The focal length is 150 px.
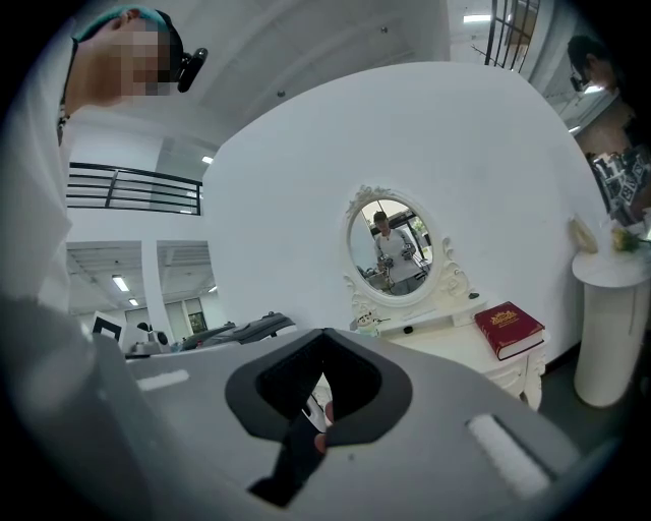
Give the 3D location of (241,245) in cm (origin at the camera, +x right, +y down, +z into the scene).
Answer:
(-88.3, -9.1, 150.7)

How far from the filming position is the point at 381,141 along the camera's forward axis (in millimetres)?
811

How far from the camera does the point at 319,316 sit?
103.3cm

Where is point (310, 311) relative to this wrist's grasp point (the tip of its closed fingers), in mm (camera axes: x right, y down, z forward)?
(-99, 363, 965)

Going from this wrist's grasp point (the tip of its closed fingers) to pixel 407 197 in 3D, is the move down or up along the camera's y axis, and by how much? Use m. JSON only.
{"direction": "up", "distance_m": 0.363}

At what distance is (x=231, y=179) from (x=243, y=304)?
1.548 metres

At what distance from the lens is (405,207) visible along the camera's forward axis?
0.792 meters

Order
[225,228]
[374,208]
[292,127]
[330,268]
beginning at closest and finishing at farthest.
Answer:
[374,208] < [330,268] < [292,127] < [225,228]

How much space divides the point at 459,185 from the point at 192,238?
10.251 ft

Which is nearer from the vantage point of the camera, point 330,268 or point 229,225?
point 330,268

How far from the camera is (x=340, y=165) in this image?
0.950 m

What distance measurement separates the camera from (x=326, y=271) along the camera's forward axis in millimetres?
1011

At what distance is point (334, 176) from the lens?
3.188 ft

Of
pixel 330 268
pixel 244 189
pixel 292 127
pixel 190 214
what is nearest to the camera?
pixel 330 268

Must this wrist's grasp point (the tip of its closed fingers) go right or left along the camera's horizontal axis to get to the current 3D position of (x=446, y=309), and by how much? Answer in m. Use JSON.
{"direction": "right", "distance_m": 0.598}

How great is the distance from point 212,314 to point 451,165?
734.4 centimetres

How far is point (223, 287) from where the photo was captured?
178.1 centimetres

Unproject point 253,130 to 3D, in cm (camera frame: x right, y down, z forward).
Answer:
(-89.1, -154.1, 151.3)

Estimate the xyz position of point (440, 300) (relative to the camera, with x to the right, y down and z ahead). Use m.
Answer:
(0.600, 0.241, 0.674)

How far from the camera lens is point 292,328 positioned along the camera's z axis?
0.940m

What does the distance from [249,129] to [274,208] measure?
4.575 ft

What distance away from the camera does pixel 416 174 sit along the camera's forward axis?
72.9 centimetres

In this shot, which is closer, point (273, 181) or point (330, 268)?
point (330, 268)

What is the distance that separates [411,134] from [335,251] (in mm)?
880

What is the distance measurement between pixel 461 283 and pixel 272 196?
1.471m

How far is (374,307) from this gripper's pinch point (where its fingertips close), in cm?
84.8

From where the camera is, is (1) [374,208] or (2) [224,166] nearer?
(1) [374,208]
